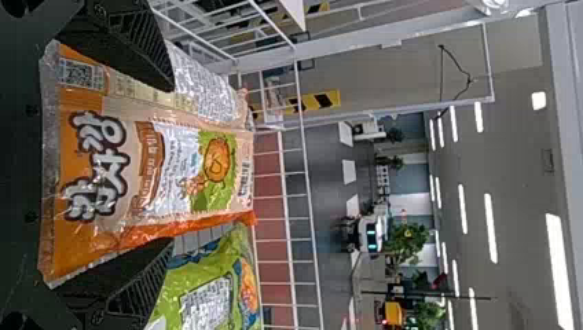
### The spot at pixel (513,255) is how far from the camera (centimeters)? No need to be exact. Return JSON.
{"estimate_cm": 450}

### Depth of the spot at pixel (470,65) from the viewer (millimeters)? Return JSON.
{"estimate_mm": 1718}

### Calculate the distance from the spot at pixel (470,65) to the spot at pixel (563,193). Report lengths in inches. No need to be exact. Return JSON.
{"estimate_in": 69}

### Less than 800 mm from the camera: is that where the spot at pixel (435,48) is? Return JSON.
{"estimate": false}

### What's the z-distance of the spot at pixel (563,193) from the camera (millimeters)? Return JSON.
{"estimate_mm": 275}

